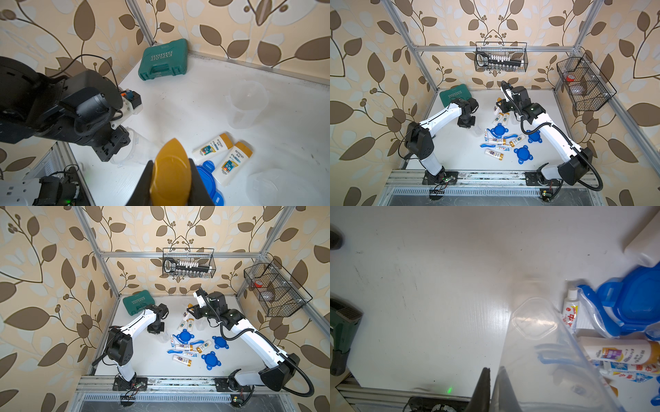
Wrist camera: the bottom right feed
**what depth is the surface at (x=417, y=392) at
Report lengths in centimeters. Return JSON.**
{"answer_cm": 30.7}

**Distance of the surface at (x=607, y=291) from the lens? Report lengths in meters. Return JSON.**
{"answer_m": 0.165}

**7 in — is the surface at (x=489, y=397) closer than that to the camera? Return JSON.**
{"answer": true}

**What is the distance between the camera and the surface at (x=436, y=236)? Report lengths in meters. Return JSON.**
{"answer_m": 0.157}

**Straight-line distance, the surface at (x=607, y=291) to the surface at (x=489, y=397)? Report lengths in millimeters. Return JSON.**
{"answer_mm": 203}

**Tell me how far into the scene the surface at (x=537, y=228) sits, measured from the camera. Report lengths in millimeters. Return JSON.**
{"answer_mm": 144}

